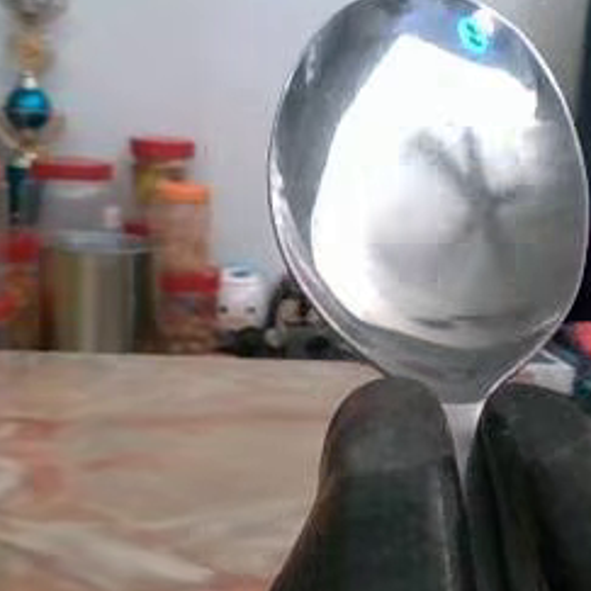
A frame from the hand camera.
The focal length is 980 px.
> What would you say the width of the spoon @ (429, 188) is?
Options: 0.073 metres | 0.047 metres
0.047 metres
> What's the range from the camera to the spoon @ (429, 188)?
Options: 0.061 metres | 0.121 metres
0.121 metres
